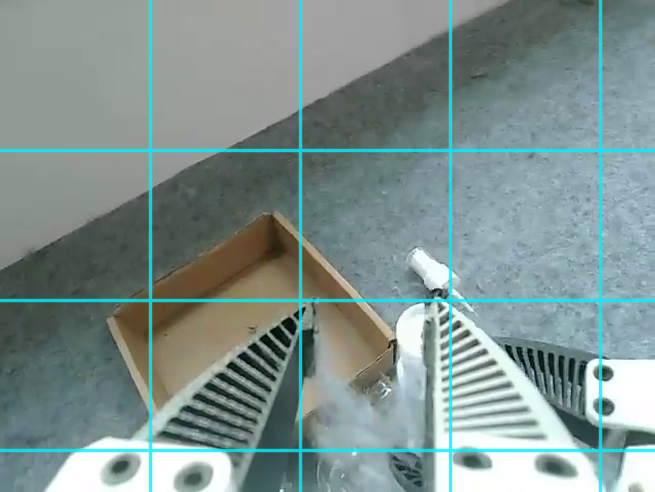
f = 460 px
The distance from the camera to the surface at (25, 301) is 418 millimeters.
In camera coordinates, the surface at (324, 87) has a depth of 534 millimeters.
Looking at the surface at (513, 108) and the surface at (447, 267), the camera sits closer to the surface at (447, 267).
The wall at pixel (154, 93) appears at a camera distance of 427 millimeters.
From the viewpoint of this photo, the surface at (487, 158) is 443 millimeters away.
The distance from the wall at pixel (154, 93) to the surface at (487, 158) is 318 millimeters.
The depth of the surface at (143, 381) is 309 millimeters.
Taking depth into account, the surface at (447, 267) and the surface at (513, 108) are 211 millimeters apart.
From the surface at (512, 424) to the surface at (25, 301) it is 453 millimeters.
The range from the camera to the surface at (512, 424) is 83 millimeters.
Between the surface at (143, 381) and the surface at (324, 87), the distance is 373 millimeters.
